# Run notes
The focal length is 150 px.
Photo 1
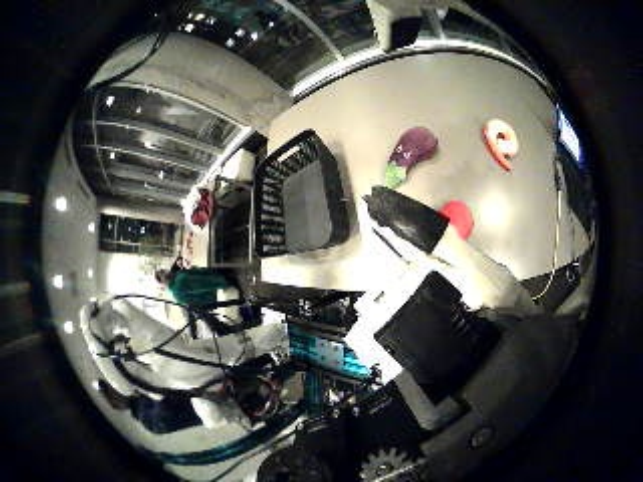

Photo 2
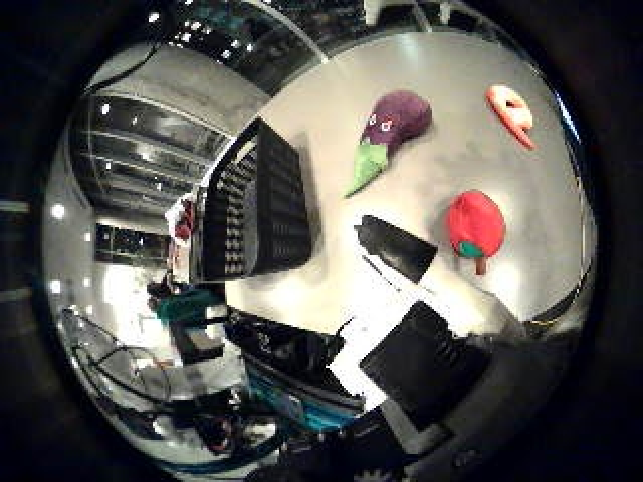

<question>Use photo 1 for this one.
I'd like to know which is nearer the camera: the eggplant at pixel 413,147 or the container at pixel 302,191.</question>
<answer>The eggplant</answer>
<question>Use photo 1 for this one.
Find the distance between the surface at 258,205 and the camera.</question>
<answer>523mm</answer>
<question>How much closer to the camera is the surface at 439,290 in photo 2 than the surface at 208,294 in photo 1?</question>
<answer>1533mm</answer>
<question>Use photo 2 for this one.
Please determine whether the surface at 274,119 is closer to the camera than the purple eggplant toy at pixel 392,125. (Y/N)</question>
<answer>N</answer>
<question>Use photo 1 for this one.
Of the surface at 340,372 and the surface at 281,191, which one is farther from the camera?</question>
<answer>The surface at 281,191</answer>
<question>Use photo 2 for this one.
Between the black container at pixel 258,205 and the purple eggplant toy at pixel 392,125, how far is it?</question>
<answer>240mm</answer>
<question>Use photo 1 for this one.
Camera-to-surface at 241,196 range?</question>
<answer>2195mm</answer>
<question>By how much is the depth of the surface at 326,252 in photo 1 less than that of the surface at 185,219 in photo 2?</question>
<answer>695mm</answer>
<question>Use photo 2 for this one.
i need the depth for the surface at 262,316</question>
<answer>381mm</answer>
